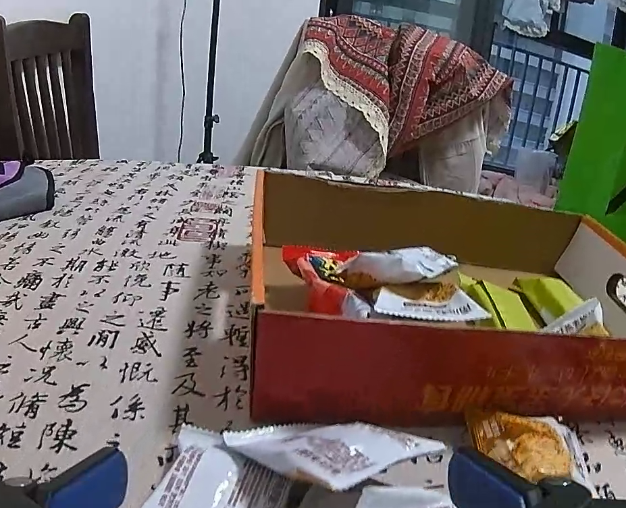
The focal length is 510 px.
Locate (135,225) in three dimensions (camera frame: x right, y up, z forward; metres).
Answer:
(-0.171, 0.031, 0.470)

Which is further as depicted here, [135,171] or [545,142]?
[545,142]

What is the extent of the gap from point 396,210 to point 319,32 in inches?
34.63

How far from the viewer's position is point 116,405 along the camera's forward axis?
251 mm

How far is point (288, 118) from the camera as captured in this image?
1178 mm

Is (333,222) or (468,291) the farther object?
(333,222)

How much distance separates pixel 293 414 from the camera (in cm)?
25.1

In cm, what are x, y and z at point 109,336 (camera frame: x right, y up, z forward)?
(-13.2, -5.1, 30.6)

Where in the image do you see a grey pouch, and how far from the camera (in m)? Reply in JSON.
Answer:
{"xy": [0, 189], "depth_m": 0.492}

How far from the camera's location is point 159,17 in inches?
64.71

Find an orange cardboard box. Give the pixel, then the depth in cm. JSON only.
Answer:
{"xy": [462, 378], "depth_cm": 24.7}

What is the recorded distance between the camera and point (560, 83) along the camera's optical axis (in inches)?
137.61

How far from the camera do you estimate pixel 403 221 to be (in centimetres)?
45.4

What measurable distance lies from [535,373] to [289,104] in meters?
1.036

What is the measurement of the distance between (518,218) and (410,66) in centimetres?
75.0

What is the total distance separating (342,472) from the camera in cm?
17.7

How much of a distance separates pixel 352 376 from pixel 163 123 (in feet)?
5.661

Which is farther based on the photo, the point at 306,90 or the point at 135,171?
the point at 306,90

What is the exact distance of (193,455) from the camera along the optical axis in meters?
0.207
